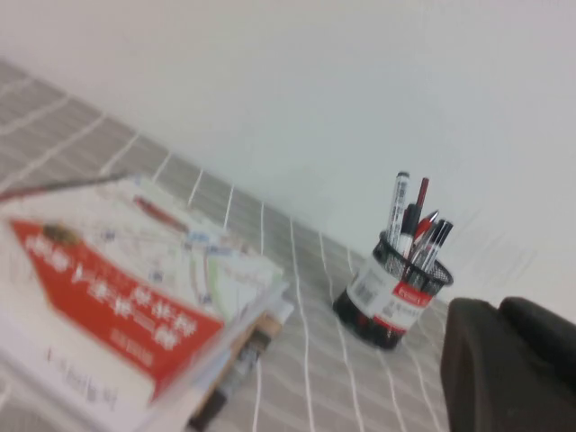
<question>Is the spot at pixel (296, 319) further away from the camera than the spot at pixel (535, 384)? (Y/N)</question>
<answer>Y</answer>
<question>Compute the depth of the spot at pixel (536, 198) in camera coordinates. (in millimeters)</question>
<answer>779 mm</answer>
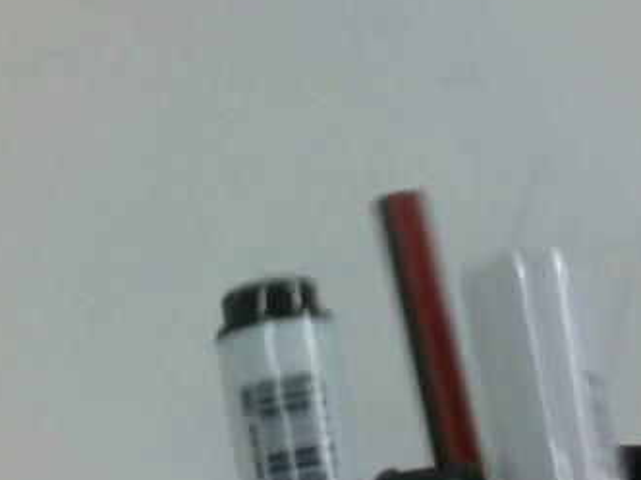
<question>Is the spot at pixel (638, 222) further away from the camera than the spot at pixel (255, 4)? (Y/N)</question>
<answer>Y</answer>
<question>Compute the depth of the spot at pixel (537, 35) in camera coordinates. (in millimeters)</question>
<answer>360 mm</answer>
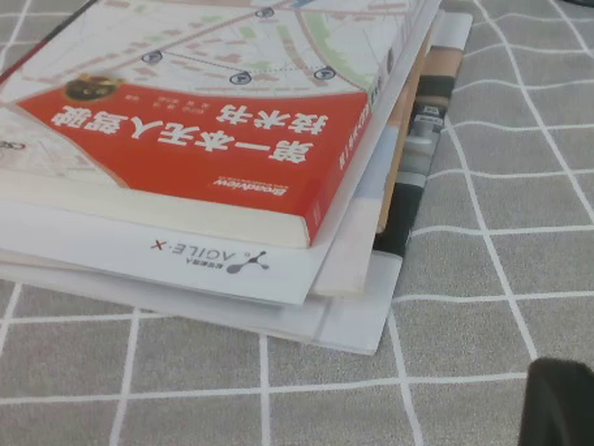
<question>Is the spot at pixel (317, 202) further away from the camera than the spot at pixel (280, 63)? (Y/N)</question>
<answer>N</answer>
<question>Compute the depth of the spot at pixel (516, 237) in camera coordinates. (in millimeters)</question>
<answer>333 mm</answer>
